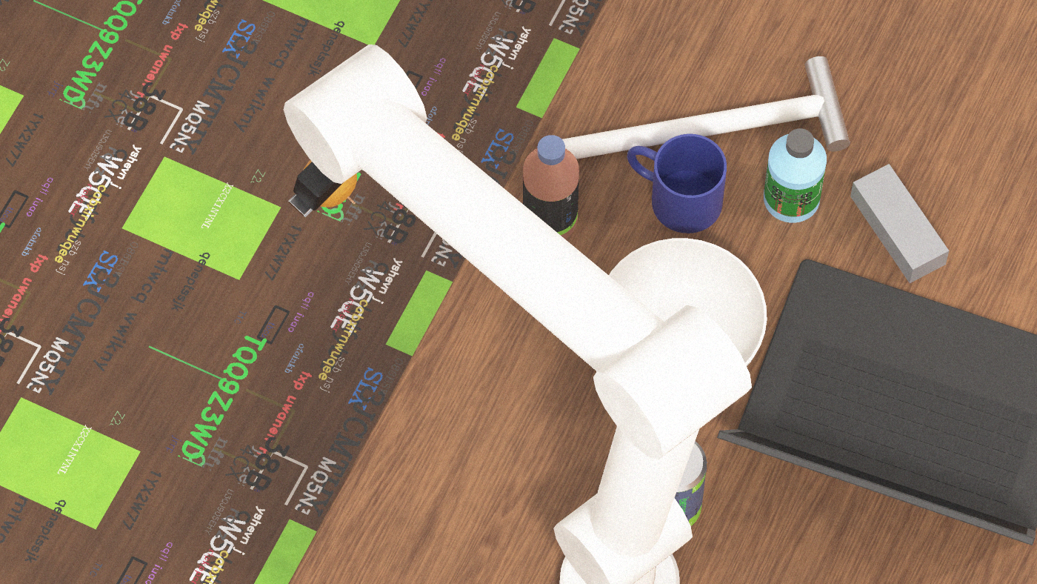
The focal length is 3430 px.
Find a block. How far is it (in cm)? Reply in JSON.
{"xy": [899, 223], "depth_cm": 381.1}
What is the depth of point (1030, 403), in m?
3.740
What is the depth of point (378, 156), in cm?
331.1
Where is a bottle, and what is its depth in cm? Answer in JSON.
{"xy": [795, 176], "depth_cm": 376.2}
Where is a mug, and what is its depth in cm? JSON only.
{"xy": [684, 181], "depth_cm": 386.8}
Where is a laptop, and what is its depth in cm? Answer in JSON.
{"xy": [901, 399], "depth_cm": 374.1}
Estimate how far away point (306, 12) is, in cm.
466.8
